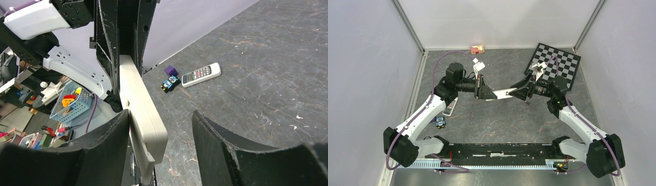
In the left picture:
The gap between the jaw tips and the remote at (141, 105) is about 2.2 centimeters.
